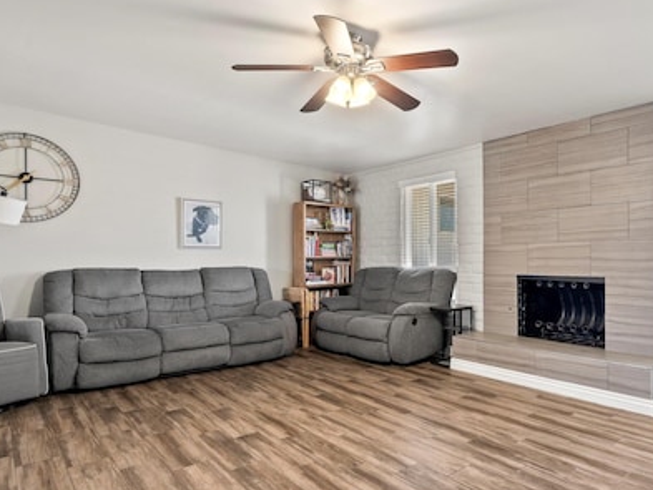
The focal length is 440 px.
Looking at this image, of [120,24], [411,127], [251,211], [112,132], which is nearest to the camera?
[120,24]

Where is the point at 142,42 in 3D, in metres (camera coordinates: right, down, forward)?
(-1.08, -1.23, 2.98)

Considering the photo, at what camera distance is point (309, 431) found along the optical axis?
2975 mm

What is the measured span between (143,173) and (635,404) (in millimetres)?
5178

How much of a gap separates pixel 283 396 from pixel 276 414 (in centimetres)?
44

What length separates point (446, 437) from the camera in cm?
272

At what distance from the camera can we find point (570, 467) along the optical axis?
2207mm

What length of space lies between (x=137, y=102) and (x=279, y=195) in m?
2.33

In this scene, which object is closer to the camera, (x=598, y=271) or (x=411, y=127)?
(x=598, y=271)

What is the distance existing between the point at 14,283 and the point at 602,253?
17.4 feet

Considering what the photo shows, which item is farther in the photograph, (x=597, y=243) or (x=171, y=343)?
(x=171, y=343)

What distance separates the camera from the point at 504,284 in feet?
14.6

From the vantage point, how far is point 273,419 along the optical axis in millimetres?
3232

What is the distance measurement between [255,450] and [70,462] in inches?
38.6

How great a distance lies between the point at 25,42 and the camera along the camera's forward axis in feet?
10.4

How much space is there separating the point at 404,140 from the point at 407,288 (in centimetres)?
175

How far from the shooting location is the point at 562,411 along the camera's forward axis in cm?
306

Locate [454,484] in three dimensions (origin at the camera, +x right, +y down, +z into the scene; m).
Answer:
(0.66, 1.22, 2.15)

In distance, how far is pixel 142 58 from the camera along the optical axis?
3.23m

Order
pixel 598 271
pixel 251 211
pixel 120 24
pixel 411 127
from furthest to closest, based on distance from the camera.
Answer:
1. pixel 251 211
2. pixel 411 127
3. pixel 598 271
4. pixel 120 24

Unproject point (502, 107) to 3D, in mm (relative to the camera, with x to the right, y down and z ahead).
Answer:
(1516, -1179, 3593)

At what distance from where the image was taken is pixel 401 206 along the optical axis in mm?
5819

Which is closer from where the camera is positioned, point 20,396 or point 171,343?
point 20,396
